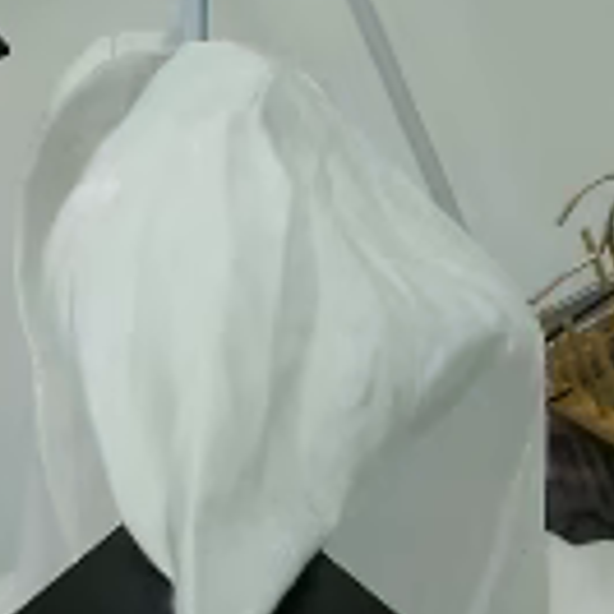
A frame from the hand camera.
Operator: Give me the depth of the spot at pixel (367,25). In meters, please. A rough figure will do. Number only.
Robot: 1.02
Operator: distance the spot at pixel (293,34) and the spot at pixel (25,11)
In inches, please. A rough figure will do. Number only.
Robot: 10
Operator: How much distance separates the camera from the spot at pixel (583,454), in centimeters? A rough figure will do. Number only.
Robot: 82
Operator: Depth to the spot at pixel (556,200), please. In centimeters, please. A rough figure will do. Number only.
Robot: 110
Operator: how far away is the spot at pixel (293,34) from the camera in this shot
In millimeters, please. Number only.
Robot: 1023
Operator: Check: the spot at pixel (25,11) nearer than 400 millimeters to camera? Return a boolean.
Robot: False
